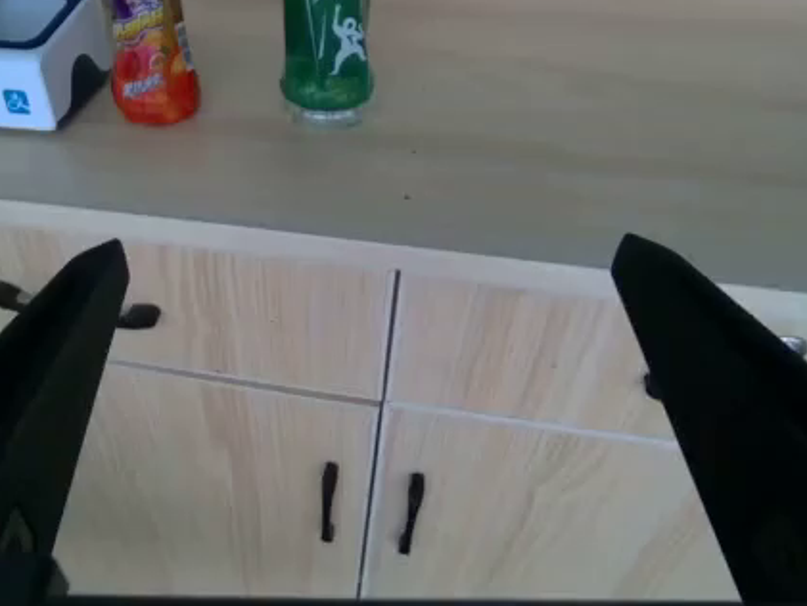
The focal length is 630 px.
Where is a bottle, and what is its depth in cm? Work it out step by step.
Position in the image: (154, 81)
Endpoints: (112, 34), (182, 21)
Span in pixels = sqrt((182 - 112)^2 + (34 - 21)^2) = 71 px
True span: about 4.7 cm
Distance = focal length * true span / span in pixels = 630 * 4.7 / 71 = 41.7 cm
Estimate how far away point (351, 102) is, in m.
0.435
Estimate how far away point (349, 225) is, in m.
0.386
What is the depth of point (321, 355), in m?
0.439
